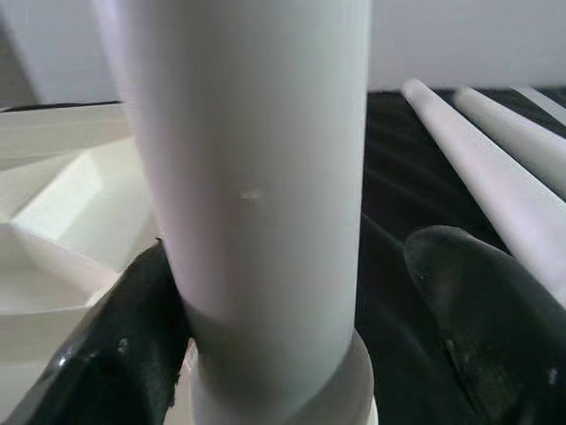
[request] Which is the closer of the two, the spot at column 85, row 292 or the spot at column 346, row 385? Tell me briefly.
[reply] The spot at column 346, row 385, it seems.
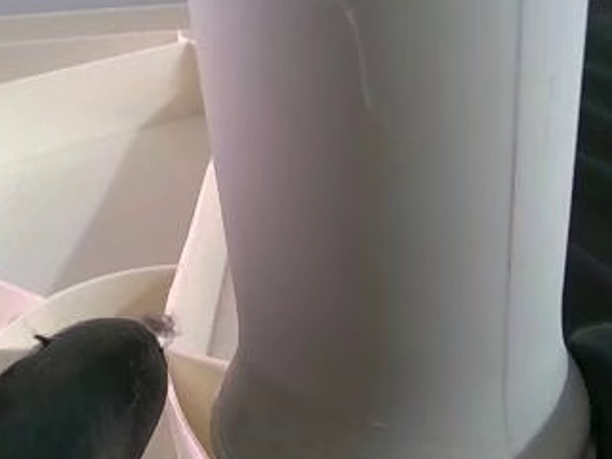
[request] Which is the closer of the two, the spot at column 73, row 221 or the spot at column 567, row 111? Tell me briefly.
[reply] The spot at column 567, row 111, it seems.
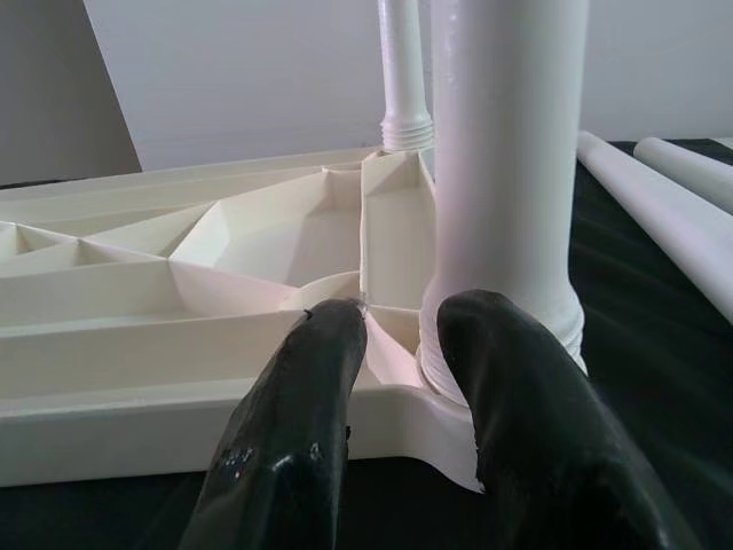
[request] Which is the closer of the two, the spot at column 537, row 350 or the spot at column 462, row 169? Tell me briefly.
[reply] The spot at column 537, row 350, it seems.
